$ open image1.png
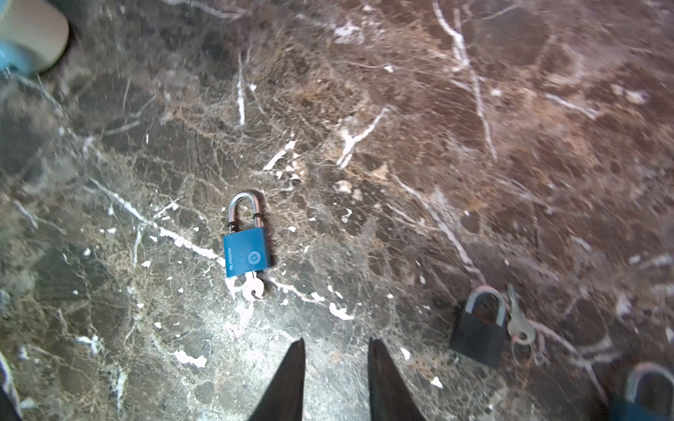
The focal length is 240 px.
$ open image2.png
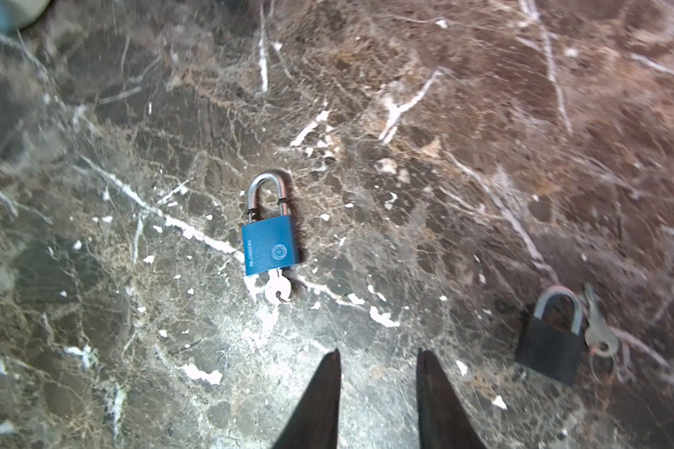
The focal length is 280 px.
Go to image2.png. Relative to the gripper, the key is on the right.
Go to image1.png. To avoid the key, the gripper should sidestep left.
